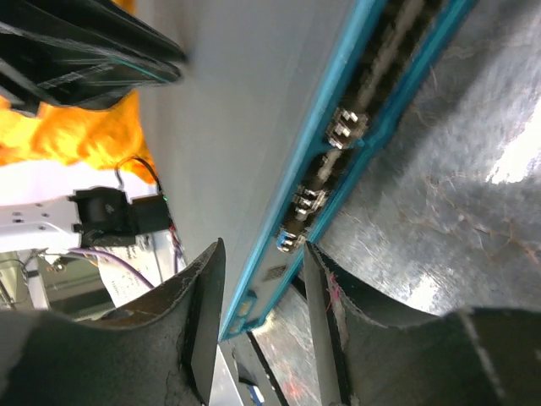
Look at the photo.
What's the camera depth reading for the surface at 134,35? It's 197 millimetres away.
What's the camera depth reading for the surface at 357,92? It's 108 millimetres away.
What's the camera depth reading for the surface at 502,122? It's 101 millimetres away.
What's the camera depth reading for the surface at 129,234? It's 494 millimetres away.
